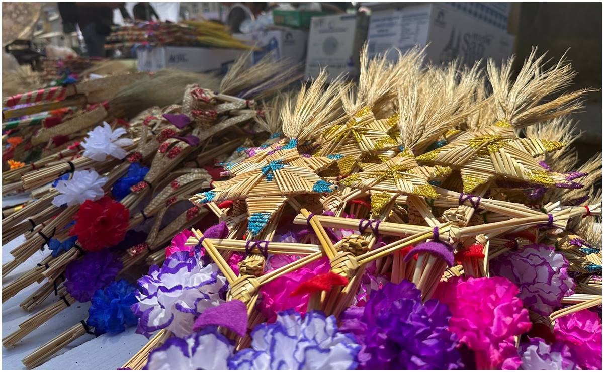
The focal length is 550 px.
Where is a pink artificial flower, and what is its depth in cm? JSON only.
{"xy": [287, 285], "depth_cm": 42.1}
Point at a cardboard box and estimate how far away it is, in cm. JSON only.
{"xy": [438, 33], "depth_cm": 118.7}
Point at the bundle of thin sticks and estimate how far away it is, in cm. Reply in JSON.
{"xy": [173, 35], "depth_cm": 140.2}
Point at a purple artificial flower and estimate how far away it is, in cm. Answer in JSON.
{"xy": [177, 293], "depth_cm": 41.4}
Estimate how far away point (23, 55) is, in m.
1.869
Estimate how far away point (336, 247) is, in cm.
41.6
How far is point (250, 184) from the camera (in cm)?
47.1
